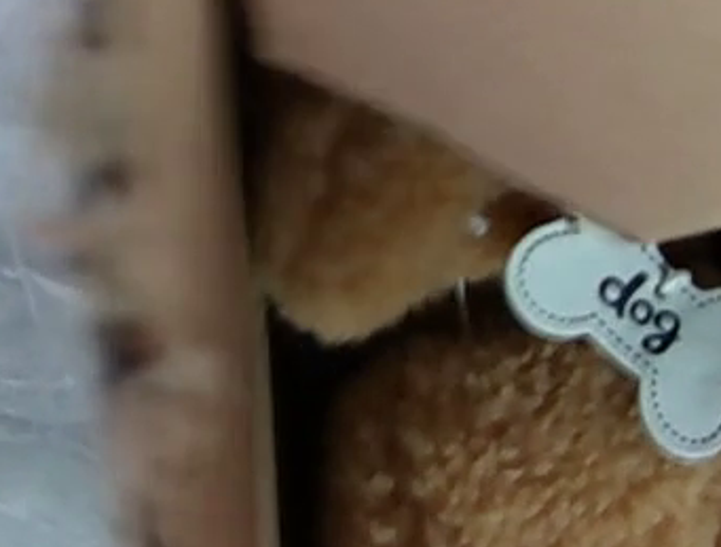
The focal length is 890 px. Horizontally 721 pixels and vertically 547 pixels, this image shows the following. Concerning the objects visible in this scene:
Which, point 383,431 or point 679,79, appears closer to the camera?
point 679,79

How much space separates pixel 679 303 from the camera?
0.495ft

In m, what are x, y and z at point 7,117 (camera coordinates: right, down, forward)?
(-0.113, -0.049, 0.267)

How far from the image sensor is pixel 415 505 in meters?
0.17

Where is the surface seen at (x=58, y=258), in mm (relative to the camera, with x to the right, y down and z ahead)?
(-94, -4, 269)

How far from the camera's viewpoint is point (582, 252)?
0.492ft

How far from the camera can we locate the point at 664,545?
0.16m

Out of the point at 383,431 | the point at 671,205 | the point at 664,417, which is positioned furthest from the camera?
the point at 383,431

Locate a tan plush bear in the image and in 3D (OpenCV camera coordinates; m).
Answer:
(523, 495), at (0.032, 0.043, 0.166)

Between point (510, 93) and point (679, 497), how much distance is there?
0.10 m

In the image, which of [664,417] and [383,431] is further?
[383,431]

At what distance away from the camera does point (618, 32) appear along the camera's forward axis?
103 millimetres

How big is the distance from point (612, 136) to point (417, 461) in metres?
0.09

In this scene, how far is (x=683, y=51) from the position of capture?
0.338 ft

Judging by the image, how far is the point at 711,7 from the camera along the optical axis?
104 mm

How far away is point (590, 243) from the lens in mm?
150

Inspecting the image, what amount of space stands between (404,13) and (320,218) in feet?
0.13

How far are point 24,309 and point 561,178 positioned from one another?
0.21 m
